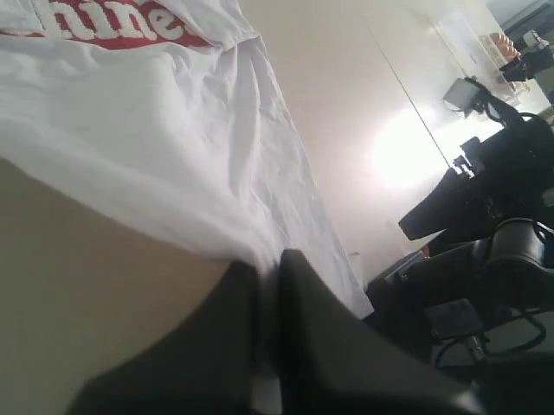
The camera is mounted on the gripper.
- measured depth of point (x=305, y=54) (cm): 66
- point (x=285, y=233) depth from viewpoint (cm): 43
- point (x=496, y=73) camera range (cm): 132
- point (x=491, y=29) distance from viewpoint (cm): 158
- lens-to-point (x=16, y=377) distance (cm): 27
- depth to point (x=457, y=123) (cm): 94
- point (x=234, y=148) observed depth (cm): 44
